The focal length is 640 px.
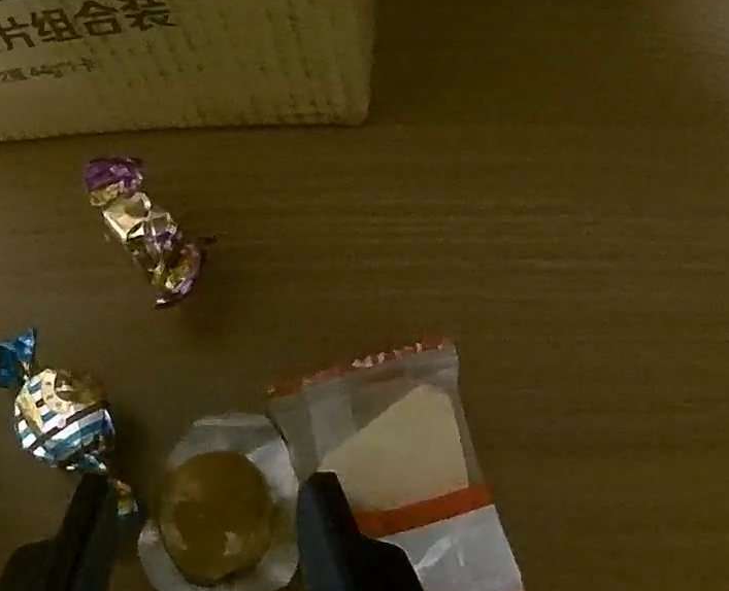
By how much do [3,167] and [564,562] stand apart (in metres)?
0.217

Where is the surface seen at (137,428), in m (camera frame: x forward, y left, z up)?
(0.147, 0.055, -0.033)

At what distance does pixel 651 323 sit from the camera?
0.152 metres

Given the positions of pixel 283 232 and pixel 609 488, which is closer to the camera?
pixel 609 488

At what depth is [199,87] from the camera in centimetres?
17.9

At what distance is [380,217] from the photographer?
17.4cm

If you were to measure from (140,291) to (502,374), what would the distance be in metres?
0.098

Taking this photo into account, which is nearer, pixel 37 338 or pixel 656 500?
pixel 656 500

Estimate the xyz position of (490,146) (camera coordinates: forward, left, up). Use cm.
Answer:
(18.4, -3.9, 4.4)

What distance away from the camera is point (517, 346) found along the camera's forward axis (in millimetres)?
152

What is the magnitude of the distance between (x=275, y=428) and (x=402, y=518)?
3.5 cm

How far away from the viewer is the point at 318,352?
15.4 cm

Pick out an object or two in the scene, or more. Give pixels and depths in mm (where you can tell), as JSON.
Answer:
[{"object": "flat clear packet", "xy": [404, 466]}, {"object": "round brown sweet", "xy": [221, 515], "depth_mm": 123}]

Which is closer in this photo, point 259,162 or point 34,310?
point 34,310

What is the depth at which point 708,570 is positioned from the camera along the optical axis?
0.121 metres

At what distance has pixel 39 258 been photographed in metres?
0.177

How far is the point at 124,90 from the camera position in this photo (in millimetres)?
180

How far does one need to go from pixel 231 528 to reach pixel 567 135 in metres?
0.146
